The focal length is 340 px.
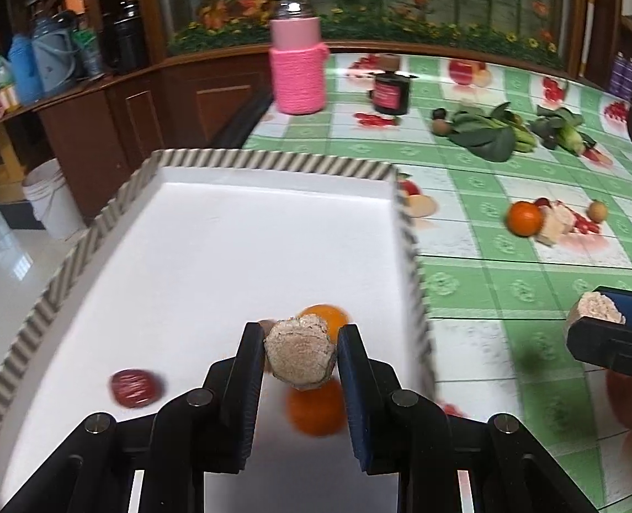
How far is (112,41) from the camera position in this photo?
982 millimetres

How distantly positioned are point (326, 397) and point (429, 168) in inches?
11.35

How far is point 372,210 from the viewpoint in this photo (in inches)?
11.46

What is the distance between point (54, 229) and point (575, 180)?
6.691 ft

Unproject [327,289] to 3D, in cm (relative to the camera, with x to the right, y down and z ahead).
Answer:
(0.7, 2.2, 22.5)

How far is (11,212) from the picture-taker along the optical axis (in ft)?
4.757

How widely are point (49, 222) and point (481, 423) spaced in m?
1.959

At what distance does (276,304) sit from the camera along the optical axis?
215mm

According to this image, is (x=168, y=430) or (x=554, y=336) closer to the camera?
(x=168, y=430)

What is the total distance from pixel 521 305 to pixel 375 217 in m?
0.140

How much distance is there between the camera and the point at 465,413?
0.531ft

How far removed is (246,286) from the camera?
0.225 meters

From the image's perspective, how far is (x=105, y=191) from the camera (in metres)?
1.345

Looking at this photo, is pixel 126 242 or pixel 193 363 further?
pixel 126 242

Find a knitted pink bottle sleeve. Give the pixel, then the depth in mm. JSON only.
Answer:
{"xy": [299, 79], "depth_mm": 434}

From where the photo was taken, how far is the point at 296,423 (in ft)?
0.484

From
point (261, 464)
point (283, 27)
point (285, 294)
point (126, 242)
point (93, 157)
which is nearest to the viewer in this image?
point (261, 464)

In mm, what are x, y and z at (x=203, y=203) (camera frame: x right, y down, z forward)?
(-99, -47, 287)

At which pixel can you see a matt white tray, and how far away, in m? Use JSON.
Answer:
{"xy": [249, 247], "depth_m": 0.251}
